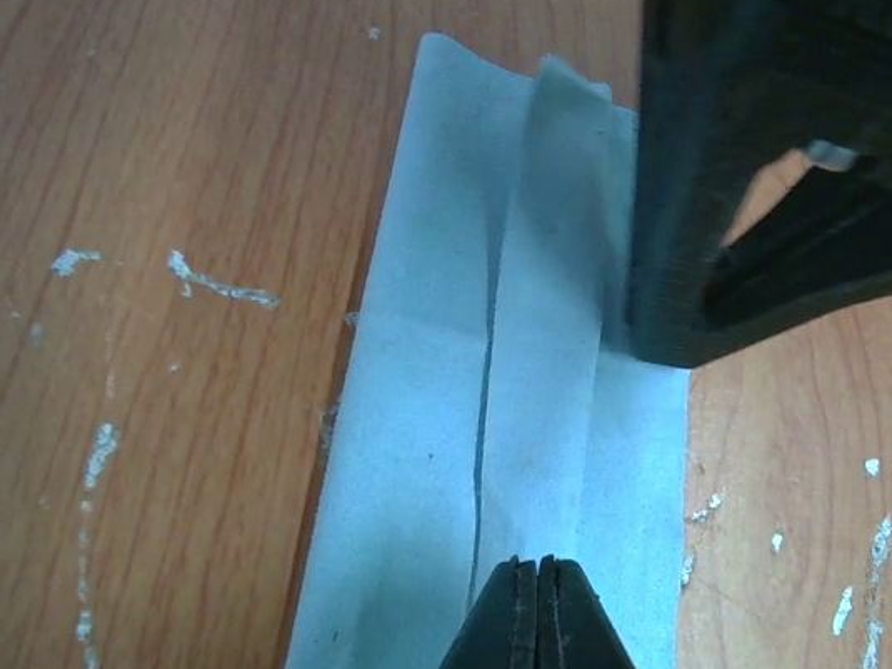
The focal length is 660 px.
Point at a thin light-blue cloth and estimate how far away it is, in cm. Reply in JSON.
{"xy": [504, 432], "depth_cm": 12.4}
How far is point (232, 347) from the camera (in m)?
0.116
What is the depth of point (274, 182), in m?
0.125
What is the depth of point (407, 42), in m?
0.140
